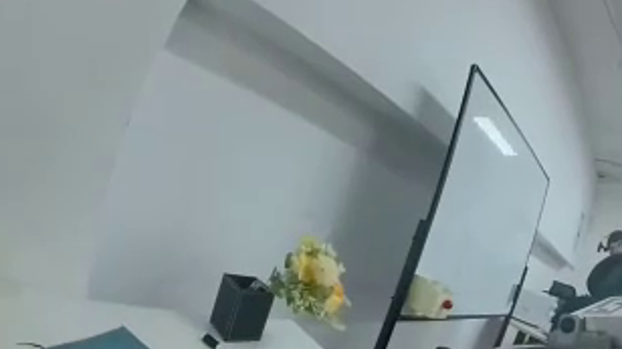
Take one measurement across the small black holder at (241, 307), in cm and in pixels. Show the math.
True size: about 10.9 cm
Opposite edges: (217, 301), (267, 318)
Size in the image = sqrt((267 - 217)^2 + (318 - 301)^2) = 53 px
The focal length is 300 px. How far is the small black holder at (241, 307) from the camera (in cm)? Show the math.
Depth = focal length * true size / size in the image = 300 * 10.9 / 53 = 61.7 cm
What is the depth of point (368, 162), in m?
1.103
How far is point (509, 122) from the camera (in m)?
1.161
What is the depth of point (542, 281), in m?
3.171
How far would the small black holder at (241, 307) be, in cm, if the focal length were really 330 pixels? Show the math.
Depth = focal length * true size / size in the image = 330 * 10.9 / 53 = 67.9 cm
